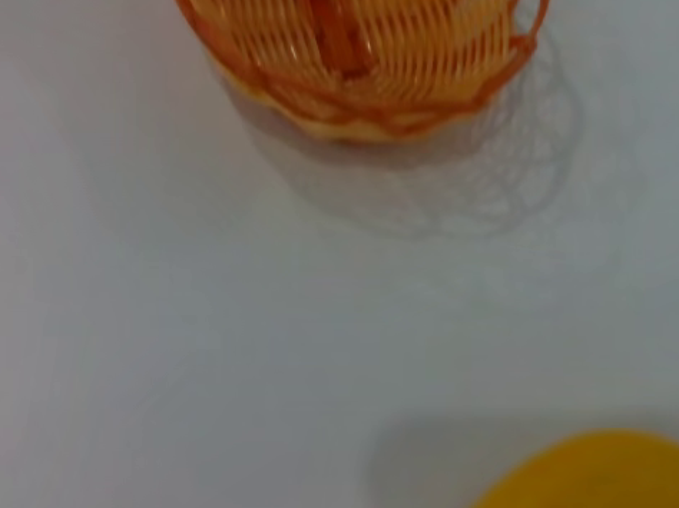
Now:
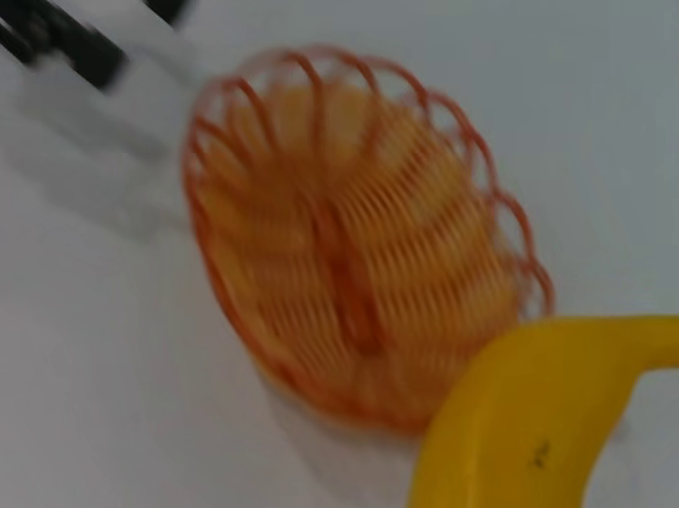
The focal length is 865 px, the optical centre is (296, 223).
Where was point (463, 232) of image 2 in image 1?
out of view
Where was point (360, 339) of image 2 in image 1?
[343, 63]
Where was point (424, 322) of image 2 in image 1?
[412, 42]
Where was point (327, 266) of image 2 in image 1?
out of view
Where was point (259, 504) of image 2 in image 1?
[242, 223]
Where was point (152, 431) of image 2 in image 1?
[125, 161]
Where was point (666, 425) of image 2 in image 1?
[675, 130]
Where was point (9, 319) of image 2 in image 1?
out of view
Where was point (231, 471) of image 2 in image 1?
[211, 194]
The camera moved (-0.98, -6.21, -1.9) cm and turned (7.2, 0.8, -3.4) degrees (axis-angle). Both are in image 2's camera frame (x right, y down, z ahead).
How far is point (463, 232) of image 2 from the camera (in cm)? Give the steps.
Same point in image 1: out of view, so can't triangulate
Estimated depth ≈ 35.3 cm
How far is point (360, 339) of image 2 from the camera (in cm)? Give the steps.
Same point in image 1: (343, 63)
Lens distortion: small
Without the rotation = (343, 63) rotated by (-7.2, -0.8, 3.4) degrees = (336, 176)
Disparity in y = 176 - 339 = -163 px
Pixels from centre = 176 - 223 = -47 px
Depth = (focal length × move down - pixels from centre × move ahead) / disparity = (865 × (-6.21) - (-47) × (-1.9)) / (-163) = (-5371.65 - 89.3) / (-163) = -5460.95 / (-163) = 33.5 cm
